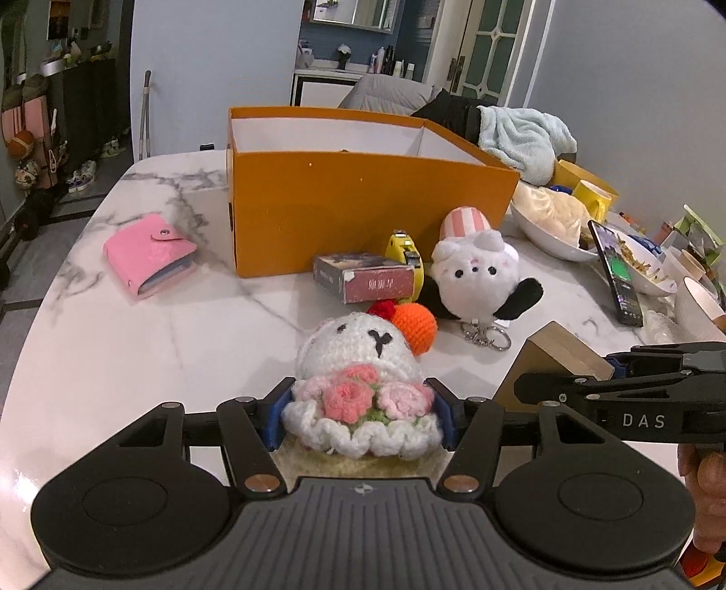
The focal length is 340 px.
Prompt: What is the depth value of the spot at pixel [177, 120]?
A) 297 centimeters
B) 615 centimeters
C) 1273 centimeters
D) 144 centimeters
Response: D) 144 centimeters

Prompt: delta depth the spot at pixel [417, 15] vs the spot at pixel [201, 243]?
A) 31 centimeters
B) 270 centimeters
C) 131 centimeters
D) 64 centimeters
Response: C) 131 centimeters

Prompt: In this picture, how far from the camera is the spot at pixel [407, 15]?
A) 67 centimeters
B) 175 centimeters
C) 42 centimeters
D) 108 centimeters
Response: B) 175 centimeters

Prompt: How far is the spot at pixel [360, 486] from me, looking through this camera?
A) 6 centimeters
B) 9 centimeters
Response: A) 6 centimeters

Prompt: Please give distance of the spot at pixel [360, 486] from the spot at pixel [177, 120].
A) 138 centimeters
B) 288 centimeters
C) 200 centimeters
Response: C) 200 centimeters

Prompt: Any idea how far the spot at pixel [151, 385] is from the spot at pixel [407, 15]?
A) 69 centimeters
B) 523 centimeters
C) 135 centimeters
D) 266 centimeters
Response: D) 266 centimeters

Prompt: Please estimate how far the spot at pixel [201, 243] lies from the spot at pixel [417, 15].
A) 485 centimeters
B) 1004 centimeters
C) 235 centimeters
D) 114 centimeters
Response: C) 235 centimeters

